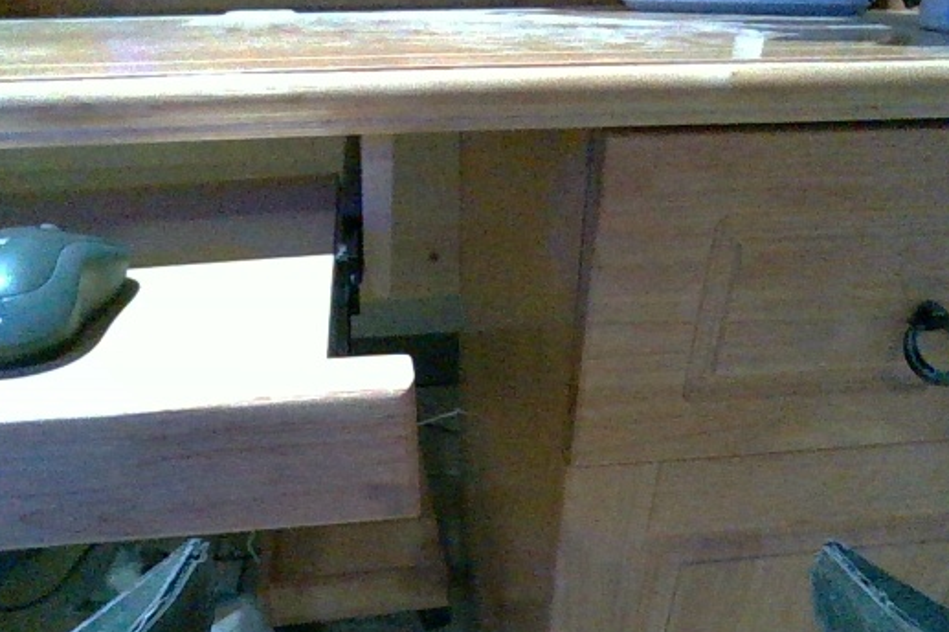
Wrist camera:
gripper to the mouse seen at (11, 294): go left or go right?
That's left.
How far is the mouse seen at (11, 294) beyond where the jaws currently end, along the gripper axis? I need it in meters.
0.149 meters ahead.
